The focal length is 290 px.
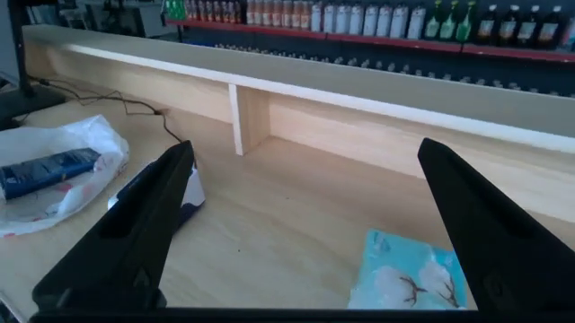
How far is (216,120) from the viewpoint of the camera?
735mm

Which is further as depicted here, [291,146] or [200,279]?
[291,146]

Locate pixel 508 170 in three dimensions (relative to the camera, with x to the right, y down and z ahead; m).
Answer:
(0.329, 0.013, 0.429)

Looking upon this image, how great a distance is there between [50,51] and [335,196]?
48.15 inches

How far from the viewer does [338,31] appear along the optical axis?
198.4 cm

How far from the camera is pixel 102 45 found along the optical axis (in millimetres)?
747

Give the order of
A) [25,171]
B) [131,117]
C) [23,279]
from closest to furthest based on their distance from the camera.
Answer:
[23,279], [25,171], [131,117]

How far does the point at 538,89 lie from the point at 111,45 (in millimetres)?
2055

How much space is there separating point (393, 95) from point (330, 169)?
7.54 inches

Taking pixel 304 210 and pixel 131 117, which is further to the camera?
pixel 131 117

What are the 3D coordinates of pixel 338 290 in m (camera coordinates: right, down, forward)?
(0.063, 0.157, 0.355)

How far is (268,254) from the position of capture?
0.400 metres

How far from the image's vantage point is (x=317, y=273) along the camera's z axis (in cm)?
37.5

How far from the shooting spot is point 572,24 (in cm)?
142.3

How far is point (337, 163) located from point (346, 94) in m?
0.181

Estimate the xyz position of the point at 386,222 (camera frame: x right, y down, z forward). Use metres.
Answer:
(0.151, 0.093, 0.438)

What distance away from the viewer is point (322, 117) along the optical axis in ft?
1.820

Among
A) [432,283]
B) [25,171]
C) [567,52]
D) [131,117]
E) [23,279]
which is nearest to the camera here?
[432,283]

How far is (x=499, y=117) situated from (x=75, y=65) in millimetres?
1239

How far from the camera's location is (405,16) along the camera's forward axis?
1783 millimetres

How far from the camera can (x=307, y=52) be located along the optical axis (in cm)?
224.4

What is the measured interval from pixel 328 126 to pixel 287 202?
173mm

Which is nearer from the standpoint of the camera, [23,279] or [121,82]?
[23,279]
